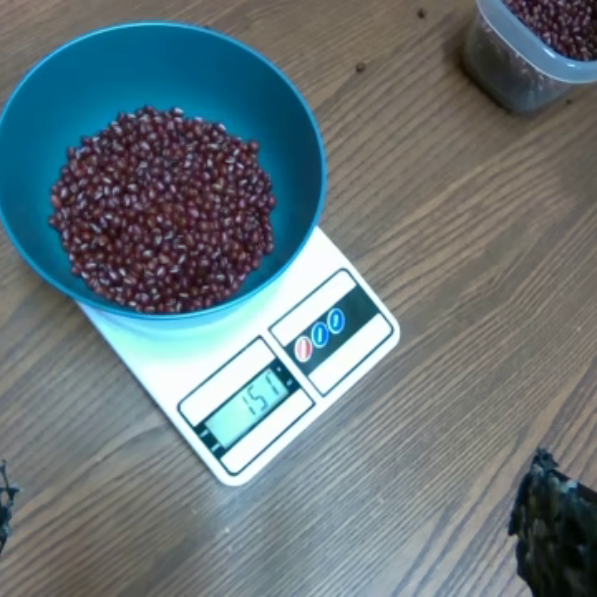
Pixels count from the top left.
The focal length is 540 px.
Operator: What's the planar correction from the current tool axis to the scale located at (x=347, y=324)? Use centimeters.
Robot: 5.3cm to the right; 9.5cm down
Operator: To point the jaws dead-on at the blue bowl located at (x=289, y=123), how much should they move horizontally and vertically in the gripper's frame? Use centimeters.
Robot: 1.3cm to the right; 2.8cm up
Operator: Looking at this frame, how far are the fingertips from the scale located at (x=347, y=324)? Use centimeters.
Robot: ~26.0cm
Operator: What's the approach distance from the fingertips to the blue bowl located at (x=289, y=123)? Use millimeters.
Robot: ~246mm
